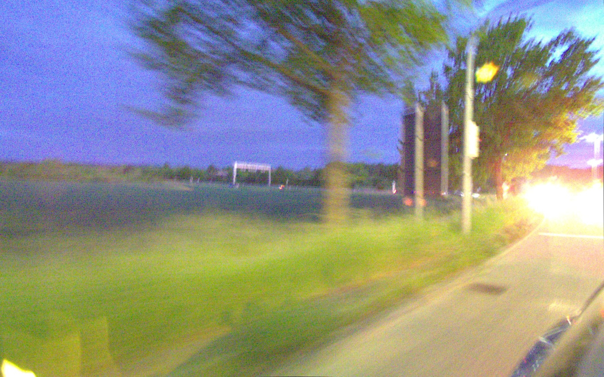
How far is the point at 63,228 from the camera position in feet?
58.3

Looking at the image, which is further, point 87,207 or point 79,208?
point 87,207

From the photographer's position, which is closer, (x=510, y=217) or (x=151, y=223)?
(x=510, y=217)

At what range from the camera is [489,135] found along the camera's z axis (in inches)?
810

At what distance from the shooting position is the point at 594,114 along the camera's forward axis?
17.2 m

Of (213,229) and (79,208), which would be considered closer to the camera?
(213,229)

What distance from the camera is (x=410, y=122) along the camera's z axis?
414 inches

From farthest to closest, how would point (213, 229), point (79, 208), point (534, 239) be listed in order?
point (79, 208) → point (213, 229) → point (534, 239)

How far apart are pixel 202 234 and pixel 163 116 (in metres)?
11.0

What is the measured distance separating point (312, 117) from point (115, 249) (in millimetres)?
9558

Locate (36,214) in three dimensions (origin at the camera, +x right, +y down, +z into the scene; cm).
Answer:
(-2154, 233, 2571)

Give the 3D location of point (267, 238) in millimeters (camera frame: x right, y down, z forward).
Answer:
(-1516, 2560, 15502)

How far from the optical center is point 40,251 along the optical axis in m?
12.3

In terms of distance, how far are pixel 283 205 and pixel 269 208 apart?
16.2 feet

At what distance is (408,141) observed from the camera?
10574mm

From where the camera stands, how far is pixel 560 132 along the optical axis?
16.9 m

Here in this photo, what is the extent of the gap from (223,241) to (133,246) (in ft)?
12.8

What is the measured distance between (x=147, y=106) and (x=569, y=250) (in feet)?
34.2

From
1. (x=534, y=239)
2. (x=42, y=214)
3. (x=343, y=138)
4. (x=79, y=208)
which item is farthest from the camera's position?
(x=79, y=208)

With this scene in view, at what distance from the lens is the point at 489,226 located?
8.33 m

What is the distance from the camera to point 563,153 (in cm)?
2939

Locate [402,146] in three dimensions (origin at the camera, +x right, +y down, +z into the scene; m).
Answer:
(3.58, -1.26, 10.73)

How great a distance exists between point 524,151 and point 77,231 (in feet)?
84.9
